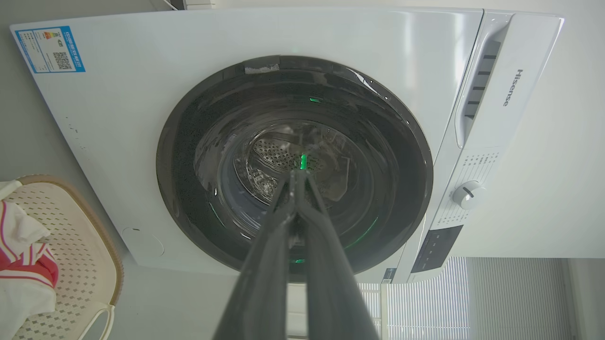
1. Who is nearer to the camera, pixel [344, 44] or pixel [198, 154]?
pixel [344, 44]
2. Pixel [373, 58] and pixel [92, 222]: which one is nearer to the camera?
pixel [373, 58]
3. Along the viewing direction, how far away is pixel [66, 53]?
approx. 14.4 inches
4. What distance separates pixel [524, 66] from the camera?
approx. 13.1 inches
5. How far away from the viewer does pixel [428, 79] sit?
approx. 13.4 inches
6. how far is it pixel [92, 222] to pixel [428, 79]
approx. 23.6 inches
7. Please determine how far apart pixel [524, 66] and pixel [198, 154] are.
approx. 21.3 inches
